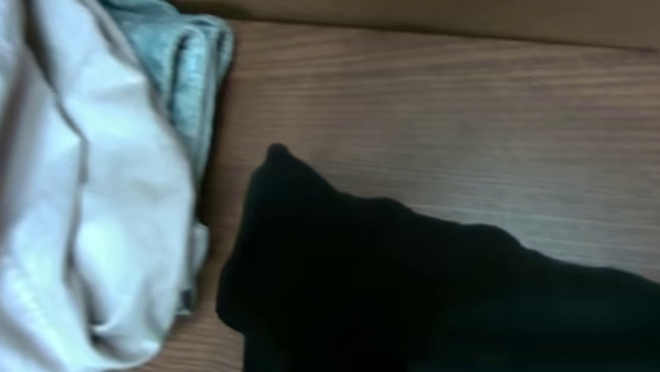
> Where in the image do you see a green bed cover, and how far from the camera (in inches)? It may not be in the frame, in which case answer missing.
missing
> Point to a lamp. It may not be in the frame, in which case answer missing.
missing
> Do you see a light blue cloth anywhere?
Yes.
